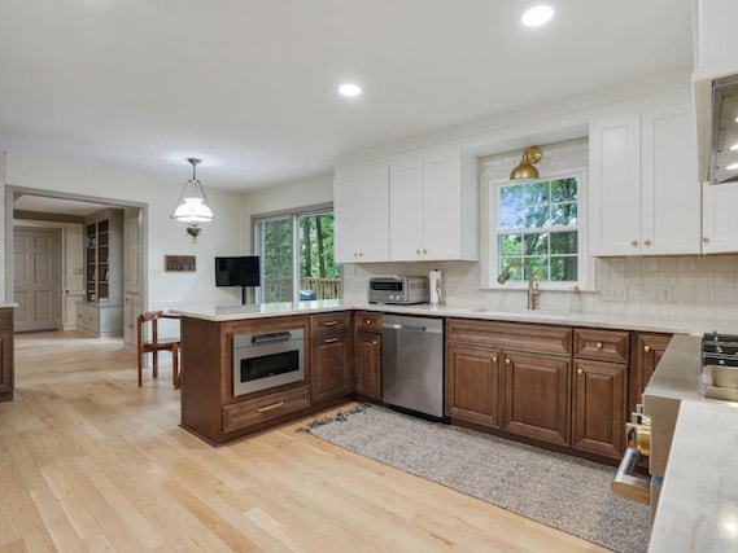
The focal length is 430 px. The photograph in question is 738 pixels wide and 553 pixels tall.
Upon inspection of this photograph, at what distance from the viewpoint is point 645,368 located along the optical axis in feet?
7.90

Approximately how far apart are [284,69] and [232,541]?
257 centimetres

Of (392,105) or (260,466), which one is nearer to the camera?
(260,466)

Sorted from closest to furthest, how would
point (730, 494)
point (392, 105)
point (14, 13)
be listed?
1. point (730, 494)
2. point (14, 13)
3. point (392, 105)

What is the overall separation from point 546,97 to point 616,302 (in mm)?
1565

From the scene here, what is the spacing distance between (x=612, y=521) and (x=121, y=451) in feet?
9.72

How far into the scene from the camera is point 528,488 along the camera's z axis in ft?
7.68

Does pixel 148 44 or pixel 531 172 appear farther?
pixel 531 172

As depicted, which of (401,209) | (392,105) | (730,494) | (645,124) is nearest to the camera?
(730,494)

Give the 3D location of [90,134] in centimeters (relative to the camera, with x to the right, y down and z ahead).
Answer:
(-247, -127, 393)

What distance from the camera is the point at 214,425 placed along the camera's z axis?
302 cm

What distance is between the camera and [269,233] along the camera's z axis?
646cm

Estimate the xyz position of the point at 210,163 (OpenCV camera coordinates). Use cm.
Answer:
(-178, -127, 494)

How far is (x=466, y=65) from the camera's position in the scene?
2.59 meters

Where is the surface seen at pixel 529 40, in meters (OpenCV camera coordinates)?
(0.87, -1.28, 2.30)

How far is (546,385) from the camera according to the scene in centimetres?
279

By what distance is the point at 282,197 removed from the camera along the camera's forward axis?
6.05 metres

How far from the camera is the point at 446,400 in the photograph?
329 cm

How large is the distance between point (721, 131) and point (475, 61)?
1697 millimetres

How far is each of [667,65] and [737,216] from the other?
38.9 inches

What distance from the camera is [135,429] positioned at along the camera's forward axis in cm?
334

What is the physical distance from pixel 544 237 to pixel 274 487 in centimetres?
274

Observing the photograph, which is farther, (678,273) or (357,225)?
(357,225)
